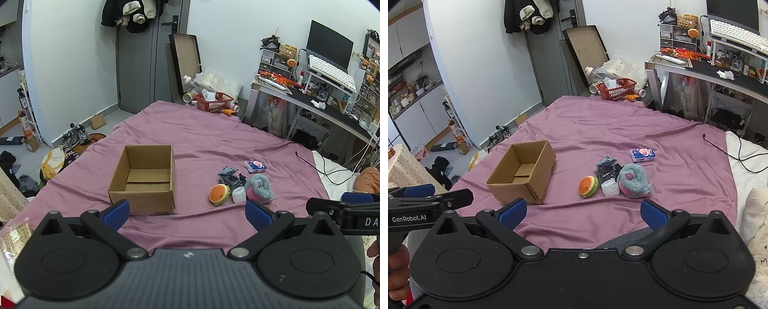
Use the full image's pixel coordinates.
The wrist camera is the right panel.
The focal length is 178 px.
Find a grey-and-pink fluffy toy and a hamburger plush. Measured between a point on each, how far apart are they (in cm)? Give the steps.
Grey-and-pink fluffy toy: at (635, 181), depth ≈ 42.4 cm
Hamburger plush: at (588, 185), depth ≈ 45.8 cm
Offset in the image plane ≈ 11.6 cm
Depth offset = 45.8 − 42.4 = 3.4 cm
Total distance = √(offset in the image plane² + depth offset²) = √(11.6² + 3.4²) = 12.1 cm
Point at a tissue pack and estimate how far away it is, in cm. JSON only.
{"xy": [643, 154], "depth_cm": 52.5}
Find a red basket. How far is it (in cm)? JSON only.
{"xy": [617, 89], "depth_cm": 85.1}
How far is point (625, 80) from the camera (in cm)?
95.1
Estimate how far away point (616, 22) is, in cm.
94.6
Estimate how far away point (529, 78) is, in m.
1.71
